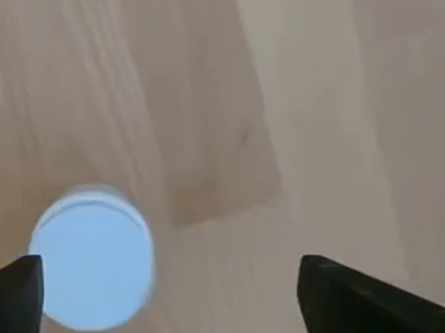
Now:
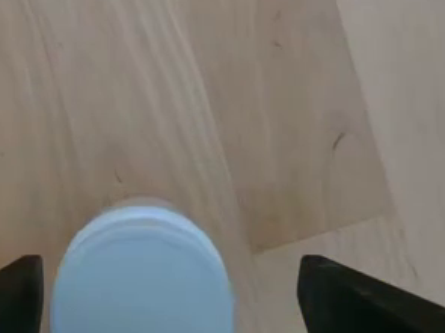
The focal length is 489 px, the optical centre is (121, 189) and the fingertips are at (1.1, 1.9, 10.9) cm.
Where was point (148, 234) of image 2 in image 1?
[97, 210]
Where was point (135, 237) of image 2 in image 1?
[87, 212]
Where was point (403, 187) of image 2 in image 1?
[291, 179]
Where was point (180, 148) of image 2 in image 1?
[121, 142]
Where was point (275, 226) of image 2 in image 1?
[193, 207]
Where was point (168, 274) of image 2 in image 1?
[109, 239]
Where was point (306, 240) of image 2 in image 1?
[218, 218]
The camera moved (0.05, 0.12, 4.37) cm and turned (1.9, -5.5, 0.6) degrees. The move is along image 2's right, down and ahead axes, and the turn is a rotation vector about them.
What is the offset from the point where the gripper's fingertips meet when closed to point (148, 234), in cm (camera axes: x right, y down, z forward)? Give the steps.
In image 1: (97, 210)
Lens distortion: small, but the point shifts too little to triangulate reliably
Estimated depth ≈ 9.8 cm
Right of the camera = (x - centre x) * depth / focal length = (148 - 121) * 9.8 / 489 = 0.5 cm
Down from the camera = (y - centre y) * depth / focal length = (234 - 189) * 9.8 / 489 = 0.9 cm
From the fingertips = (right, down, depth) - fingertips = (0.5, 0.9, 9.8) - (1.1, 1.9, 10.9) = (-0.6, -1.0, -1.1) cm
Between the fingers? maybe
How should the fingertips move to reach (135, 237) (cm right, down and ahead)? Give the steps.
In image 1: (87, 212)
Lens distortion: small, but the point shifts too little to triangulate reliably
Estimated depth ≈ 9.8 cm
Right of the camera = (x - centre x) * depth / focal length = (135 - 121) * 9.8 / 489 = 0.3 cm
Down from the camera = (y - centre y) * depth / focal length = (237 - 189) * 9.8 / 489 = 1.0 cm
From the fingertips = (right, down, depth) - fingertips = (0.3, 1.0, 9.8) - (1.1, 1.9, 10.9) = (-0.8, -0.9, -1.1) cm
Between the fingers? maybe
